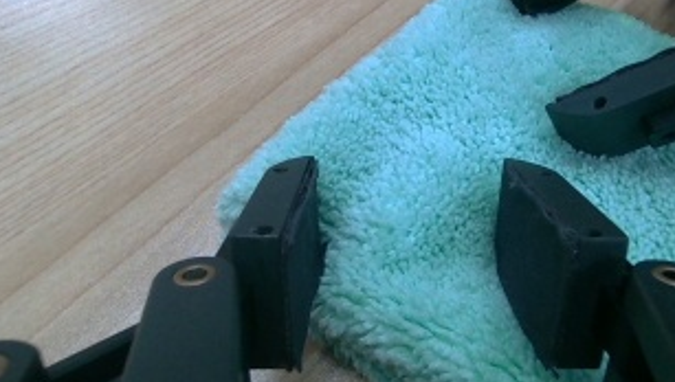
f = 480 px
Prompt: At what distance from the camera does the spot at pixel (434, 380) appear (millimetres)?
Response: about 81 millimetres

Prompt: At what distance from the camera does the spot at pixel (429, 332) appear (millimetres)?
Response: about 84 millimetres

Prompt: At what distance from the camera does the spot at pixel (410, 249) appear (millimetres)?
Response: about 94 millimetres

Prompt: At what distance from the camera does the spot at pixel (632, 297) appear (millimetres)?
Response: about 64 millimetres

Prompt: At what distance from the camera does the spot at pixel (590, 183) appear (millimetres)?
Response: about 102 millimetres

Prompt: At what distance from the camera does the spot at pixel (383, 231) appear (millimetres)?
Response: about 95 millimetres

